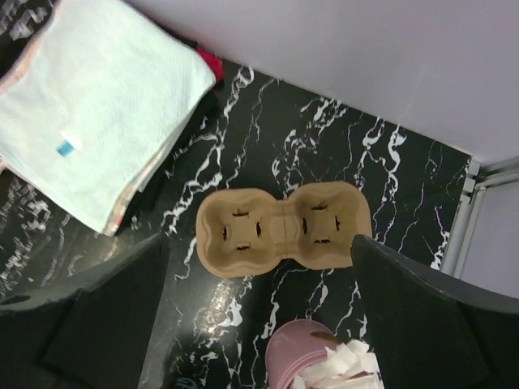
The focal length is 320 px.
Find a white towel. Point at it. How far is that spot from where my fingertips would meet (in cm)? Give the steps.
Where the fingertips would meet: pixel (258, 239), depth ≈ 14.9 cm
White towel: pixel (105, 93), depth ≈ 42.7 cm
Ahead = object depth - fingertip depth = 42.7 - 14.9 = 27.8 cm
Right of the fingertips ≈ -21.1 cm
Down from the fingertips ≈ -16.1 cm
Total distance = √(ahead² + right² + down²) = √(27.8² + (-21.1)² + (-16.1)²) = 38.4 cm
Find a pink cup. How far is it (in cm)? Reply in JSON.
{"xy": [294, 350], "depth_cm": 33.7}
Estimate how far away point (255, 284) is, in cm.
45.1
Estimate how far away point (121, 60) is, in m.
0.42
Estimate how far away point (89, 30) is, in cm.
42.6
